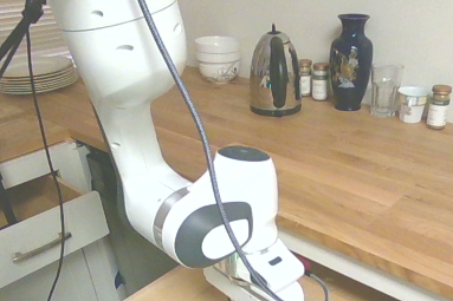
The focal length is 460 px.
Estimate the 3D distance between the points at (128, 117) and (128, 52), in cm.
13.7
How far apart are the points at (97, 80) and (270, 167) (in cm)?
24.0
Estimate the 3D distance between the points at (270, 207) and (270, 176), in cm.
4.2
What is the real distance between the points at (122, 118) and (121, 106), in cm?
6.3
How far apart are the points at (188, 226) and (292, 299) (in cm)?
19.0
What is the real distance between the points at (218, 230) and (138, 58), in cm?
21.3
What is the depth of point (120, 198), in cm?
61.0
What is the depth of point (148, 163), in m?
0.59
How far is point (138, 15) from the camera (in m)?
0.40
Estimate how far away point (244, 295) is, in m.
0.69
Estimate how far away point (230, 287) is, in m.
0.72
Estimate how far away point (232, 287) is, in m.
0.71
